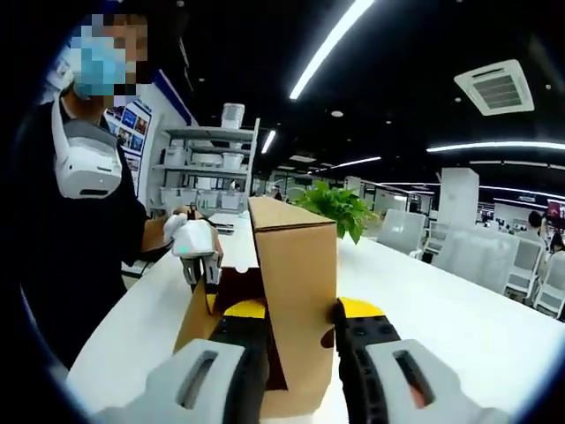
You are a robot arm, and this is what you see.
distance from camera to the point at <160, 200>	7.6 feet
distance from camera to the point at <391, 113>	8.5 feet
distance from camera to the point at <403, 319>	1.1 feet
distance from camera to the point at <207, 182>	16.5 feet
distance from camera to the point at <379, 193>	16.9 feet
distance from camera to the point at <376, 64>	5.1 feet
